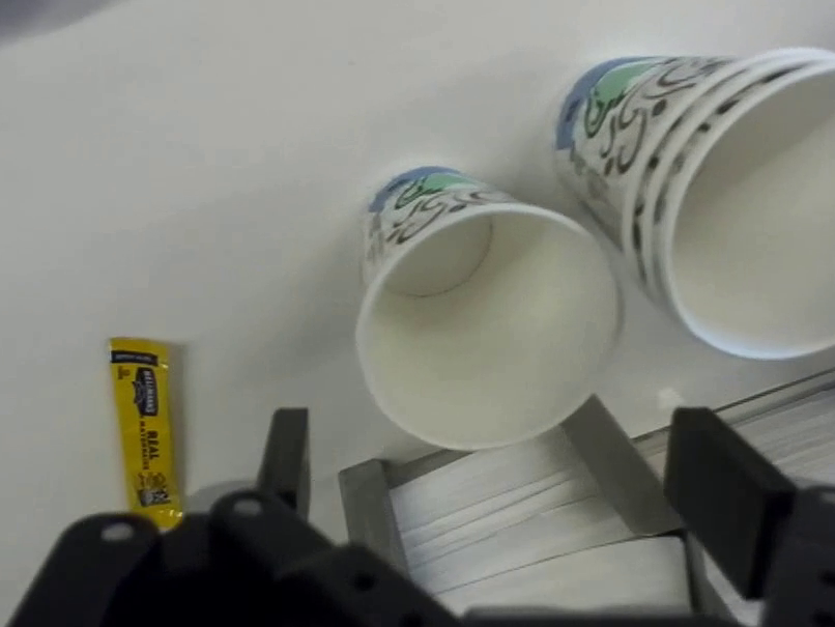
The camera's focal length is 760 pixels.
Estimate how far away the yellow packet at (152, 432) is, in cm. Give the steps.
Physical span: about 2.7 cm
Opposite edges: (120, 435), (175, 430)
Apparent span = sqrt((175 - 120)^2 + (435 - 430)^2) = 55 px
Distance = focal length * physical span / apparent span = 760 * 2.7 / 55 = 37.3 cm
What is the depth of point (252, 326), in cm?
35.2
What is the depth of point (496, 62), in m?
0.312
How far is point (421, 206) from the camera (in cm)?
25.7
